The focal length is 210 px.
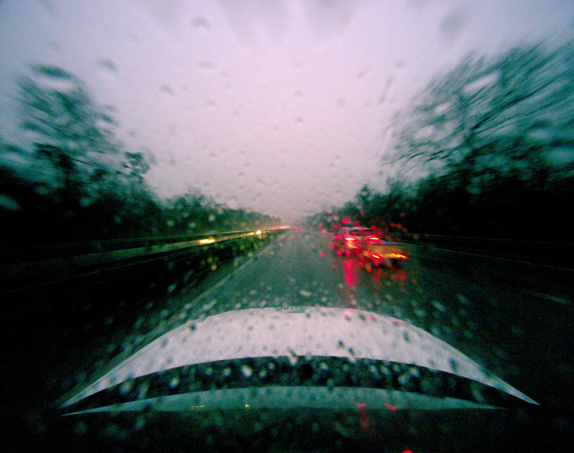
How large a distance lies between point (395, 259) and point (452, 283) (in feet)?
5.59

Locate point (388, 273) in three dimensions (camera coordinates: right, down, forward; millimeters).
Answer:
(3174, 1547, 6989)

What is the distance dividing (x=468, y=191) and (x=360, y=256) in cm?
2669

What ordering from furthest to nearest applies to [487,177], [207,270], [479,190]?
[479,190]
[487,177]
[207,270]

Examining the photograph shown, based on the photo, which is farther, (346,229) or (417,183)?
(417,183)

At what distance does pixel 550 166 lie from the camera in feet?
65.6

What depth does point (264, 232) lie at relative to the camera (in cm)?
3108

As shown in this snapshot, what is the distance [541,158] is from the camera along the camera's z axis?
1992 cm

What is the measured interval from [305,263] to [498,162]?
33011 mm

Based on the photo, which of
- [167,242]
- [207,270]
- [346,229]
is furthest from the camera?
[346,229]

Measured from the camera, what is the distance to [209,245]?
34.8 feet

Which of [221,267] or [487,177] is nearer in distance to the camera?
[221,267]

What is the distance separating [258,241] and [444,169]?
2567 centimetres

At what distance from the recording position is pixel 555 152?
18872 mm

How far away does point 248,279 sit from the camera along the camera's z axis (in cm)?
632

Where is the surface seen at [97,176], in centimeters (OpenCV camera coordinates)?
(-2839, -705, 3146)

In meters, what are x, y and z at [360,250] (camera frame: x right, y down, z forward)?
(3.24, 1.16, 10.07)

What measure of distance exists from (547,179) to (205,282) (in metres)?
30.3

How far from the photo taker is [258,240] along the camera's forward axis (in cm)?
1824

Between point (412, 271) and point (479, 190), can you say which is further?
point (479, 190)

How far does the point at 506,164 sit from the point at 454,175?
20.5 feet

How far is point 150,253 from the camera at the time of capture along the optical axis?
678 cm

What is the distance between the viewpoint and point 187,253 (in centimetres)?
764
